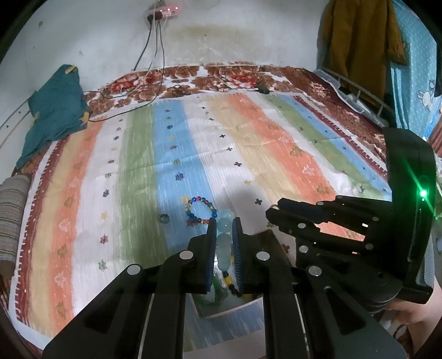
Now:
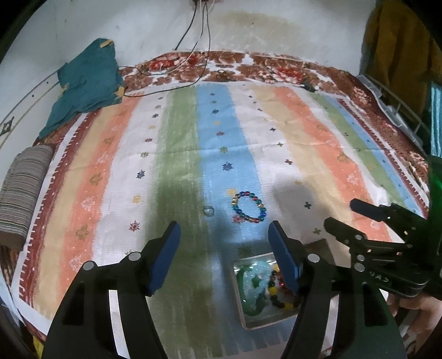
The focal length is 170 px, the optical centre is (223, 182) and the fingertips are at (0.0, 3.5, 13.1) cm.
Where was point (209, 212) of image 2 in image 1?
[165, 219]
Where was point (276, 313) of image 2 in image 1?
[236, 302]
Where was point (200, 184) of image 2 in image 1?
[156, 195]
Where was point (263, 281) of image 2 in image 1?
[218, 274]
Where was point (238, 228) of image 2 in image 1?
[192, 231]
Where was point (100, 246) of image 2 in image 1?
[78, 261]
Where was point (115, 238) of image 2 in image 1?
[89, 252]
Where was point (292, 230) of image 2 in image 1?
[244, 226]
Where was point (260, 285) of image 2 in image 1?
[216, 278]
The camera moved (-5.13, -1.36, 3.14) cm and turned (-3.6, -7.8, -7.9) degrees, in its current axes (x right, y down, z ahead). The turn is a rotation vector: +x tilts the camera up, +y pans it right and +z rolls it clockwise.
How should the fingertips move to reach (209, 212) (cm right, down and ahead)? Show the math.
Match in image 1: (165, 219)
Lens distortion: too large to triangulate
Estimated depth ≈ 29.2 cm
Right of the camera = (x − centre x) × depth / focal length = (209 − 223) × 29.2 / 170 = -2.4 cm
Down from the camera = (y − centre y) × depth / focal length = (212 − 182) × 29.2 / 170 = 5.2 cm
Offset = (right, down, depth) − fingertips = (-2.4, 5.2, 29.2) − (0.0, 3.5, 13.1) = (-2.4, 1.7, 16.1) cm
Between the fingers? no
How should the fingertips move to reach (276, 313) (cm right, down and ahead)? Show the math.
Match in image 1: (236, 302)
Lens distortion: too large to triangulate
Estimated depth ≈ 18.8 cm
Right of the camera ≈ 7.7 cm
Down from the camera ≈ 19.4 cm
Offset = (right, down, depth) − fingertips = (7.7, 19.4, 18.8) − (0.0, 3.5, 13.1) = (7.7, 15.9, 5.7) cm
Between the fingers? no
